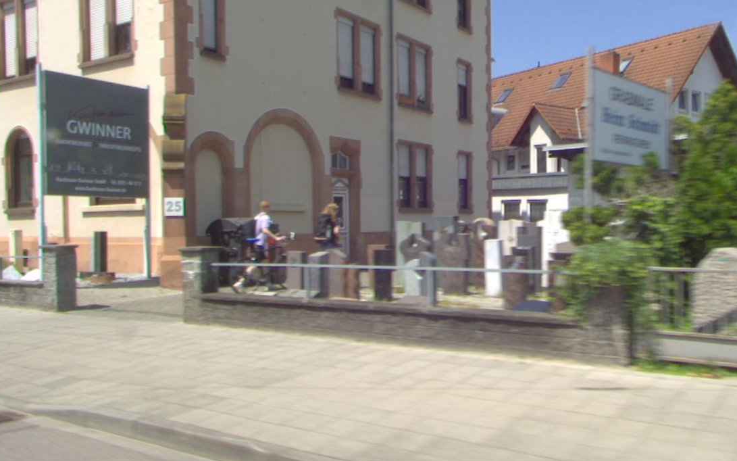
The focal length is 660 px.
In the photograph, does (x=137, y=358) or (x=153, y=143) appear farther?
(x=153, y=143)

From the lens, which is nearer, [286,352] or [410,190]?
[286,352]

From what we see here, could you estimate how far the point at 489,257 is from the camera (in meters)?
10.7

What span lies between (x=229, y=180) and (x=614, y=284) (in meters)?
11.9

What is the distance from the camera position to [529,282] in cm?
1013

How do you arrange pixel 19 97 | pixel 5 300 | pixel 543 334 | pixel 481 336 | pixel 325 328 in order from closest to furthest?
pixel 543 334
pixel 481 336
pixel 325 328
pixel 5 300
pixel 19 97

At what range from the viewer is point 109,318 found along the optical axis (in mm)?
10551

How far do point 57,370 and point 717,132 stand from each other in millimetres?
8539

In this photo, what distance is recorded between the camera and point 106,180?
14032 millimetres

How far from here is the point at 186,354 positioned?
7677mm

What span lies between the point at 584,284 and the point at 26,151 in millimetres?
17395

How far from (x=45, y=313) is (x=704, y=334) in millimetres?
9964

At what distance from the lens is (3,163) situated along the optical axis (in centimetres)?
1945

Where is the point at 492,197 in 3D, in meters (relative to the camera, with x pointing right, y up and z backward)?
(5.11, 1.32, -26.76)

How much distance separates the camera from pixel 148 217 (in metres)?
15.0

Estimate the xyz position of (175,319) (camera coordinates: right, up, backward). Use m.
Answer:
(-2.76, -1.24, -10.12)

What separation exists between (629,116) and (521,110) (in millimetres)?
34922

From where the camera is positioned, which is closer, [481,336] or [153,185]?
[481,336]

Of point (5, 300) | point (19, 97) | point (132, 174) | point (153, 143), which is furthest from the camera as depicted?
point (19, 97)

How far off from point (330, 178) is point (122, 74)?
224 inches

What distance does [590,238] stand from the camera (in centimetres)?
671

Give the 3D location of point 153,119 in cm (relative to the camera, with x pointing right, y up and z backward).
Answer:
(-465, 233, -1541)

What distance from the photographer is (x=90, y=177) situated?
1378cm
